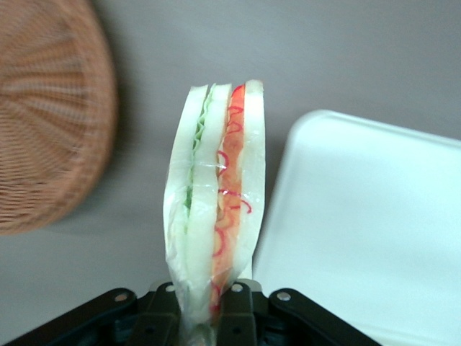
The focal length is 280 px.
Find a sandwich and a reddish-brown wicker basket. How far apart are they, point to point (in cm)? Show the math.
Sandwich: pixel (217, 202), depth ≈ 12.9 cm
Reddish-brown wicker basket: pixel (50, 116), depth ≈ 28.2 cm
Gap in the image plane ≈ 19.2 cm
Depth gap = 28.2 − 12.9 = 15.3 cm
Straight-line distance = √(gap in the image plane² + depth gap²) = √(19.2² + 15.3²) = 24.6 cm
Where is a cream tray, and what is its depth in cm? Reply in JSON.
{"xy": [367, 224], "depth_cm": 31.3}
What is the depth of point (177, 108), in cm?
28.6
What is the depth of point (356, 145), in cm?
28.8
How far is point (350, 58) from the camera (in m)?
0.266
